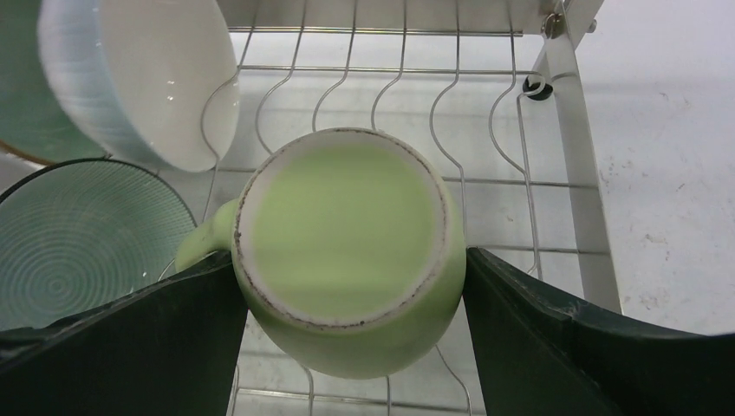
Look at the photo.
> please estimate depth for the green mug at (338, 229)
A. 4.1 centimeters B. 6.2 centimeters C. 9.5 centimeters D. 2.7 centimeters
C.
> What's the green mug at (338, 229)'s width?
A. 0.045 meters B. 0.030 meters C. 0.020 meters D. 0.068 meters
D.
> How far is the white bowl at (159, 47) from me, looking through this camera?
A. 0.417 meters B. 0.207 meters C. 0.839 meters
B.
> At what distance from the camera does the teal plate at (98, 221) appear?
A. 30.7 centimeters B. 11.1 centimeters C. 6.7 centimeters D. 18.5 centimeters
D.
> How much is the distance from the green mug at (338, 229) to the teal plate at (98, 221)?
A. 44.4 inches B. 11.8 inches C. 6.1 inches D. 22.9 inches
C.
